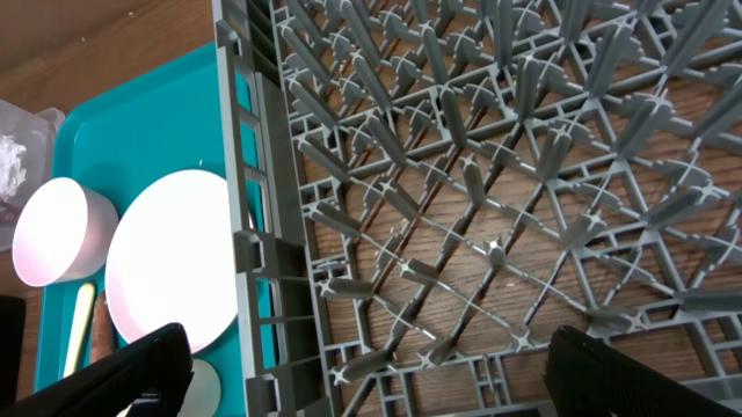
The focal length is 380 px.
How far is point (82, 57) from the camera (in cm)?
55.3
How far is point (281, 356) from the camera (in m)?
0.274
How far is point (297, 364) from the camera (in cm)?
27.7
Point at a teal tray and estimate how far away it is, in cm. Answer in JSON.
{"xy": [140, 133], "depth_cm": 46.4}
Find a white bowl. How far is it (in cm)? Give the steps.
Pixel: (67, 220)
Opposite edges: (47, 284), (79, 184)
Size in the image = √((79 - 47)² + (284 - 184)²) = 105 px
True size ≈ 11.7 cm
Distance = focal length × true size / size in the image = 380 × 11.7 / 105 = 42.3 cm
